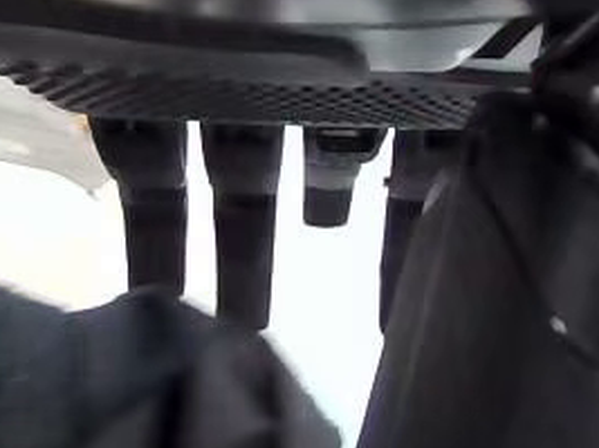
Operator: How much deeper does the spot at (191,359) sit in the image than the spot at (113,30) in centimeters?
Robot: 3.3 centimeters.
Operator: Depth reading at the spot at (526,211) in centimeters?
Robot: 5.9 centimeters.
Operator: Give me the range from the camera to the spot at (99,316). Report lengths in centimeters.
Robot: 9.7 centimeters.
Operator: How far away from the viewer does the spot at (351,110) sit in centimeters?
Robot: 8.8 centimeters.
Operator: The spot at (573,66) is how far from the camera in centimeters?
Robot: 6.1 centimeters.
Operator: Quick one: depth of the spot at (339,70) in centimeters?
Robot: 6.8 centimeters.
